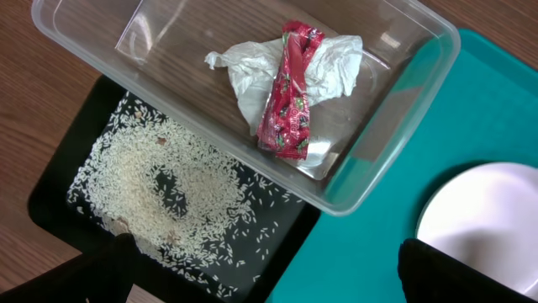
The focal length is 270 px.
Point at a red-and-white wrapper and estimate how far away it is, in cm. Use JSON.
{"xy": [290, 93], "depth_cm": 25.8}
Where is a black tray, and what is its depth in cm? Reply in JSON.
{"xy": [59, 194], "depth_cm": 31.1}
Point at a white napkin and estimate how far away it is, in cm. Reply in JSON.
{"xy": [245, 71], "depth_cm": 26.5}
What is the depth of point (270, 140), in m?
0.28
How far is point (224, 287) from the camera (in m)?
0.33
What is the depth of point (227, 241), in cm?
32.3
